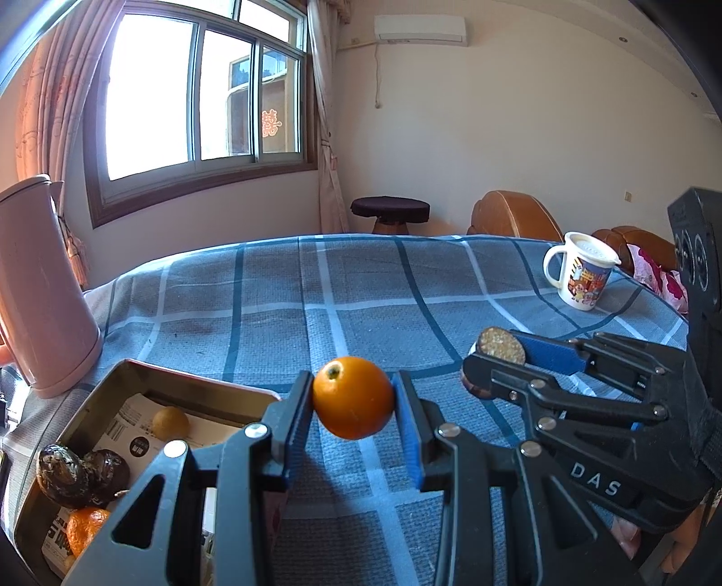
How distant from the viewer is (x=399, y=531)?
0.111m

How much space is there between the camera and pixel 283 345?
0.253 m

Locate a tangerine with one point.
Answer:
(85, 528)

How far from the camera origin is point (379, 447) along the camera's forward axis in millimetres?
160

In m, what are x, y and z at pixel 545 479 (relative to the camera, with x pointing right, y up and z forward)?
(0.052, -0.046, 0.050)

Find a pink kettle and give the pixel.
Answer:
[40, 289]

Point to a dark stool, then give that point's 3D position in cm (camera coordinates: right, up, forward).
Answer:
(390,212), at (26.5, 67.9, 186.0)

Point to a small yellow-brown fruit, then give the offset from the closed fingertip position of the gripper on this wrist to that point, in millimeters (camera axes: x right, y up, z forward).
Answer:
(170, 423), offset (-122, -42, 14)

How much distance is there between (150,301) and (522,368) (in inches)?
14.57

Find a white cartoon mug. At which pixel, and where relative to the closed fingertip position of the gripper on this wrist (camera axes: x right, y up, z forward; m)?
[582, 277], offset (0.328, 0.078, 0.161)

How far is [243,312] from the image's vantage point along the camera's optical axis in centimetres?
27.9

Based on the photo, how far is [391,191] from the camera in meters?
2.267

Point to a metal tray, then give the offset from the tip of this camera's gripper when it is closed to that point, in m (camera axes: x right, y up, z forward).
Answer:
(189, 383), offset (-0.108, -0.015, 0.025)

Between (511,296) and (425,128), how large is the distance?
2194 mm

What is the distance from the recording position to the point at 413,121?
1.898 metres

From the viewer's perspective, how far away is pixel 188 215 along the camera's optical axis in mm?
1052

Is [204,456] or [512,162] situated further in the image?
[512,162]

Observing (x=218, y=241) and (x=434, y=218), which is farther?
(x=434, y=218)

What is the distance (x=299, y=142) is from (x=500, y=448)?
7.522ft

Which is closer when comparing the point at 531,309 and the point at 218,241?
the point at 531,309

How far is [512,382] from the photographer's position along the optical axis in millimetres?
107

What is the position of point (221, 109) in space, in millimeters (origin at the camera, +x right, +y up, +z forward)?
(-741, 1124, 1123)

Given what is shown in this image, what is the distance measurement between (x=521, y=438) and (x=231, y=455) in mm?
192
